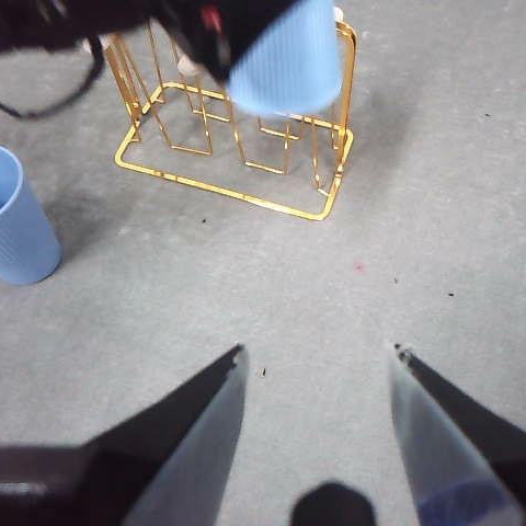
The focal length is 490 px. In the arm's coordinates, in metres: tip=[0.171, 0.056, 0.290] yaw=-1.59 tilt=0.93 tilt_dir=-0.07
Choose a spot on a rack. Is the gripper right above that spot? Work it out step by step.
Rack: pixel (236, 195)
Going straight down, the gripper lands at: (294, 493)
Gap right in the image ≈ -0.070 m
Gap up in the image ≈ 0.269 m
Image right, in the arm's axes = (cos(yaw), sin(yaw)) = (cos(-1.59), sin(-1.59)) = (-0.019, -1.000)
Image up, in the arm's axes = (-sin(yaw), cos(yaw)) = (1.000, -0.019)
Move = gap right × image right + gap up × image up = -0.070 × (-0.019, -1.000) + 0.269 × (1.000, -0.019) = (0.270, 0.065) m
New position = tip + move = (0.171, 0.056) + (0.270, 0.065) = (0.441, 0.121) m
Length of the move = √(0.270² + 0.065²) = 0.278 m
Lined up (within 0.02 m)? 0.278 ≥ 0.02, so no
